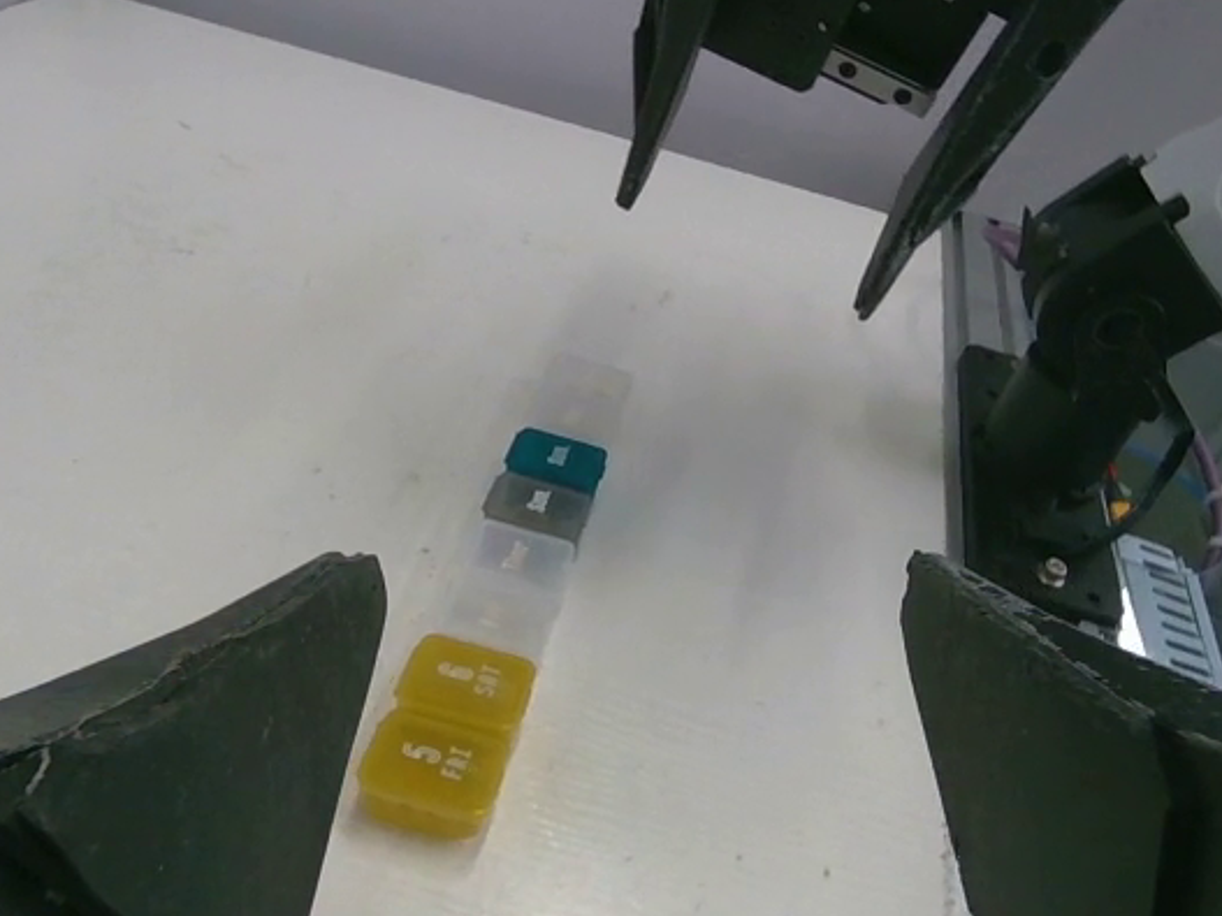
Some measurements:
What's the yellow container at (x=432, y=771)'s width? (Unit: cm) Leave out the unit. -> 4.1
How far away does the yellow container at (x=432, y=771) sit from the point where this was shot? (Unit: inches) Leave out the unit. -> 10.6
